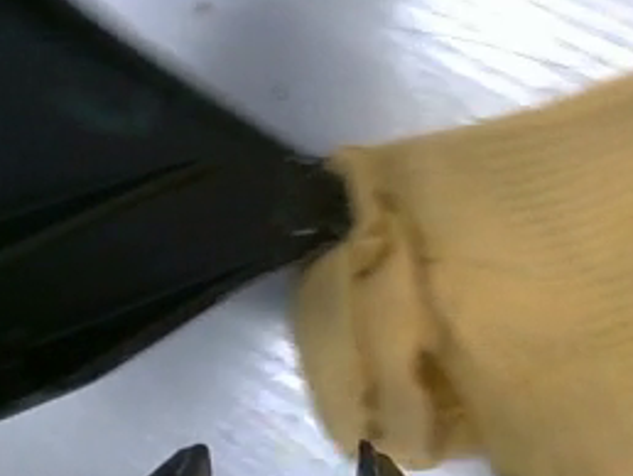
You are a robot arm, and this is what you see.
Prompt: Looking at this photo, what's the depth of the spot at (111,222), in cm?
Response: 15.9 cm.

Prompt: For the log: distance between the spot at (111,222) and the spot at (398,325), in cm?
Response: Just about 6.1 cm.

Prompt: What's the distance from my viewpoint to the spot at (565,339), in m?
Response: Maybe 0.181 m.

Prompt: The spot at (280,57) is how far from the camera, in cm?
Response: 20.6 cm from the camera.

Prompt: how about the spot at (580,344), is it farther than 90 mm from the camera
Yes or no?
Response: yes

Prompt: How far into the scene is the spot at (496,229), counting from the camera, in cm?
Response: It's 18.7 cm away.

